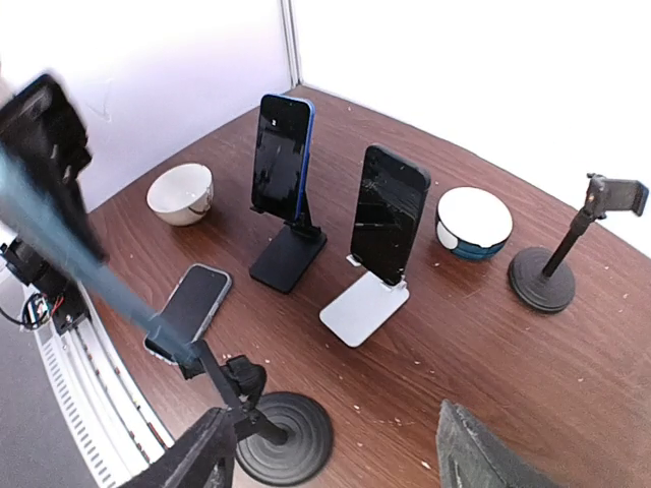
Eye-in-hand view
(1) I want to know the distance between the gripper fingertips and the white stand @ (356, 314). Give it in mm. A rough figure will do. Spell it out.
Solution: three hundred forty-two millimetres
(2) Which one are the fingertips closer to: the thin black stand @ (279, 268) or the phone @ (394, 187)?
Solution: the phone
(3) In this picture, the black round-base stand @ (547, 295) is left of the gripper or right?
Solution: right
